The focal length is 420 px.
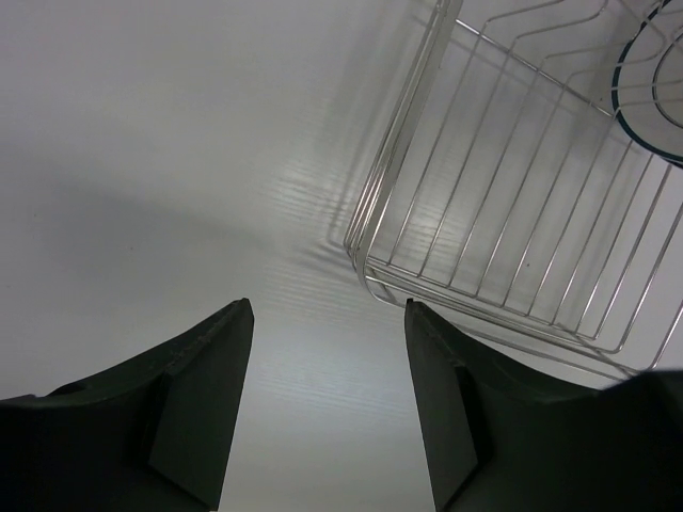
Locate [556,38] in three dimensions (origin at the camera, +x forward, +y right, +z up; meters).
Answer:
(0.370, 0.189, 0.195)

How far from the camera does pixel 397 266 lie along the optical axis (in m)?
0.365

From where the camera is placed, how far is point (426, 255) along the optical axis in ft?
1.217

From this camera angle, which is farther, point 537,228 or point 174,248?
point 537,228

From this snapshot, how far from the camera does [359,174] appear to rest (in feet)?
1.124

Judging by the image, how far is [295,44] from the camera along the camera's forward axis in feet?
1.022

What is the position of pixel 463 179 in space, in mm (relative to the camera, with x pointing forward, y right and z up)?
(368, 104, 68)

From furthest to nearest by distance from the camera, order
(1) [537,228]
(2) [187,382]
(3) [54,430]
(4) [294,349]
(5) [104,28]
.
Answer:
1. (1) [537,228]
2. (4) [294,349]
3. (5) [104,28]
4. (2) [187,382]
5. (3) [54,430]

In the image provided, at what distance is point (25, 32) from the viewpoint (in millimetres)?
268

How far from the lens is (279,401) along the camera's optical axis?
0.357 metres

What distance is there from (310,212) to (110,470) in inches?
11.17

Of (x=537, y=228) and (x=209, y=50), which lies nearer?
(x=209, y=50)

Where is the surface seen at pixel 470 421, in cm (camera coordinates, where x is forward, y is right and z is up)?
(7.3, 2.2, -2.9)

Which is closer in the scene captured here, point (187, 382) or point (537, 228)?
point (187, 382)

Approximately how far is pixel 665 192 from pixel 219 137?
17.53 inches

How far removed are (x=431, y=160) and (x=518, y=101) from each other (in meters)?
0.099

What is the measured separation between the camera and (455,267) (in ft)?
1.240

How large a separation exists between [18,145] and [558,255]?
17.88 inches

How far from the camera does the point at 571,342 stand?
43.4cm

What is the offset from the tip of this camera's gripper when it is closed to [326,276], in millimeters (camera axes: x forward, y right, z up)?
(201, -9, 1)

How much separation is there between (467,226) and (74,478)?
0.358 metres

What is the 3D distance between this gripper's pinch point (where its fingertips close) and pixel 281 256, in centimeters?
19.4

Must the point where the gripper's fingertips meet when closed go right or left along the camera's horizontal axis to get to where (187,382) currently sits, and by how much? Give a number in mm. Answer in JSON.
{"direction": "left", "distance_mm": 27}

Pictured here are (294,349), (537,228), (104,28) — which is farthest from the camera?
(537,228)

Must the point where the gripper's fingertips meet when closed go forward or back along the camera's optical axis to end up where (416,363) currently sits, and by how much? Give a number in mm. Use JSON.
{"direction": "back", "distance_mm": 23}

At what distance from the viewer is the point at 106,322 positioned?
0.309 m
